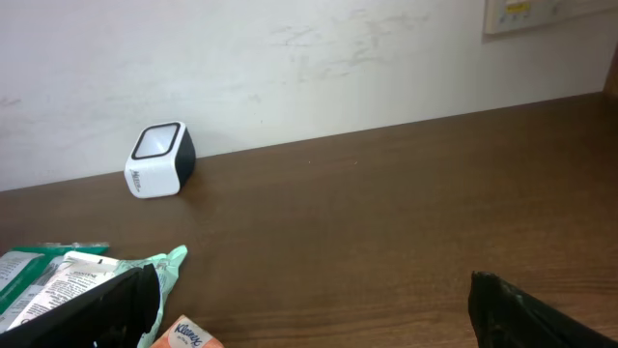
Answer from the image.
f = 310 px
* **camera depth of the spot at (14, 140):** 622 mm.
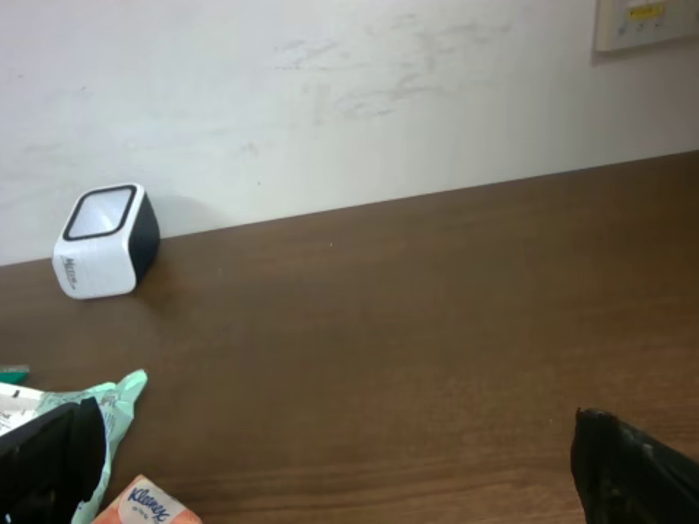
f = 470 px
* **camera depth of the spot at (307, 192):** 618 mm.
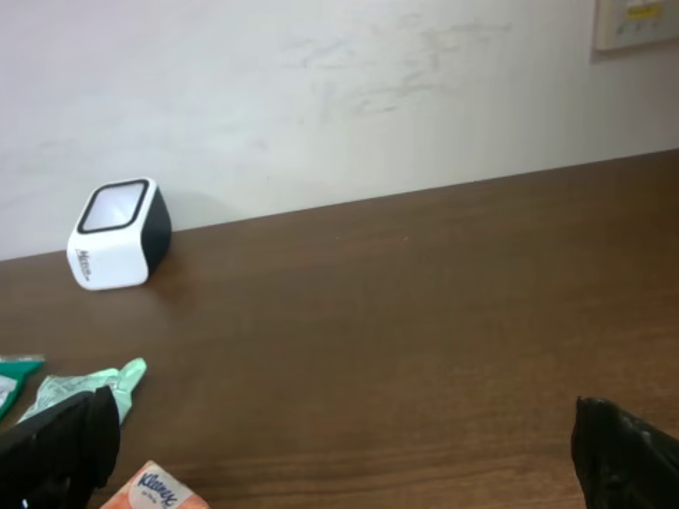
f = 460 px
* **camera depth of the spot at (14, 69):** 533 mm.
